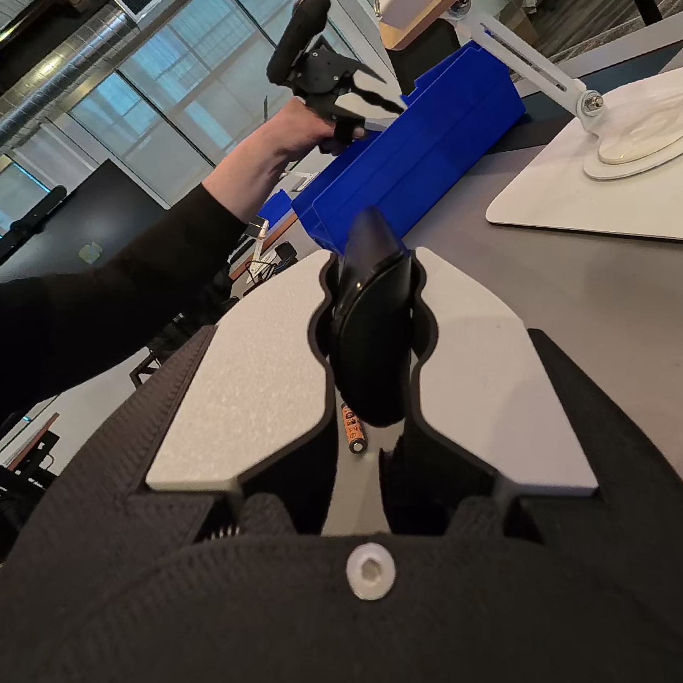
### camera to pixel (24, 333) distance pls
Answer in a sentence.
Pixel (24, 333) is at a depth of 438 millimetres.

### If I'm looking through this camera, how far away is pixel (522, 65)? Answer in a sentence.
Along the camera's viewing axis, pixel (522, 65) is 270 millimetres out.

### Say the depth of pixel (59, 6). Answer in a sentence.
The estimated depth of pixel (59, 6) from the camera is 3626 millimetres.

